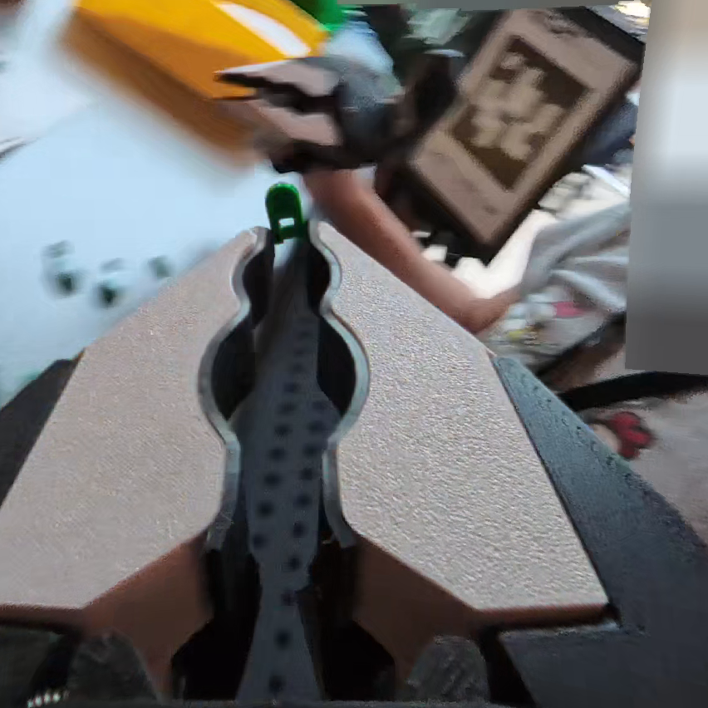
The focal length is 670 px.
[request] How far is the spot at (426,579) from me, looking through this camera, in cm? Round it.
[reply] Close to 7 cm.
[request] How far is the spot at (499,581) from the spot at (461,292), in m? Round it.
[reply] Just about 0.62 m.
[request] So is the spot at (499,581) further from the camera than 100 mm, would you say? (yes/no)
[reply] No
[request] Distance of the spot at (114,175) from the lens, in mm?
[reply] Roughly 538 mm.
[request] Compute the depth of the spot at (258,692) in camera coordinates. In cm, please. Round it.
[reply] It's roughly 31 cm from the lens.
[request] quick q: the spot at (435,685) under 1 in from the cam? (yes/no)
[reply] No
